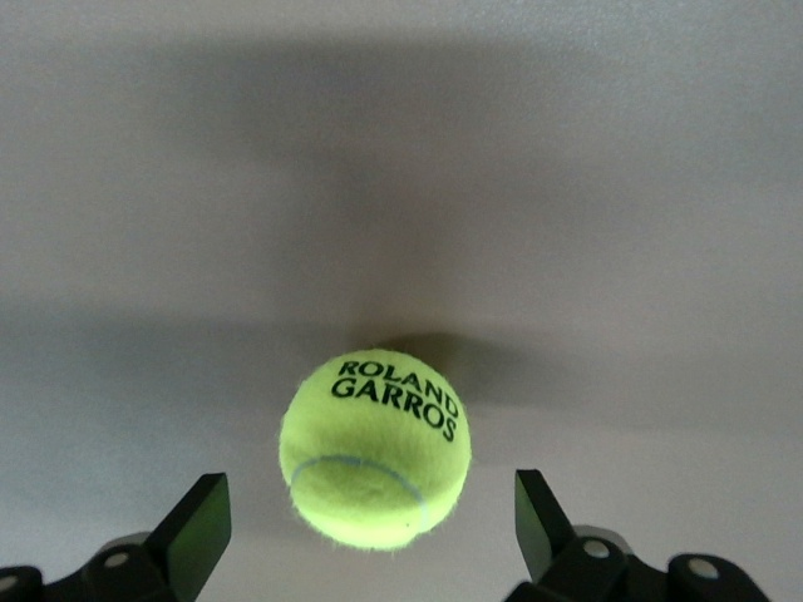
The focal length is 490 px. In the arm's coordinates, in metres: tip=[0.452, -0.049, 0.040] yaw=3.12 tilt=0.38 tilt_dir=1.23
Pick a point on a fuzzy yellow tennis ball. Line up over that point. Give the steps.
Fuzzy yellow tennis ball: pixel (374, 442)
Where the gripper would land: (372, 479)
Gap right in the image: about 0.003 m
Gap up in the image: about 0.026 m
Image right, in the arm's axes = (cos(yaw), sin(yaw)) = (cos(3.12), sin(3.12)) = (-1.000, 0.022)
Image up, in the arm's axes = (-sin(yaw), cos(yaw)) = (-0.022, -1.000)
Move = gap right * image right + gap up * image up = 0.003 * (-1.000, 0.022) + 0.026 * (-0.022, -1.000) = (-0.004, -0.026) m
Target = tip + move = (0.452, -0.049) + (-0.004, -0.026) = (0.448, -0.075) m
Length of the move = sqrt((-0.004)^2 + (-0.026)^2) = 0.026 m
Already lined up (within 0.02 m)? 0.026 >= 0.02, so no
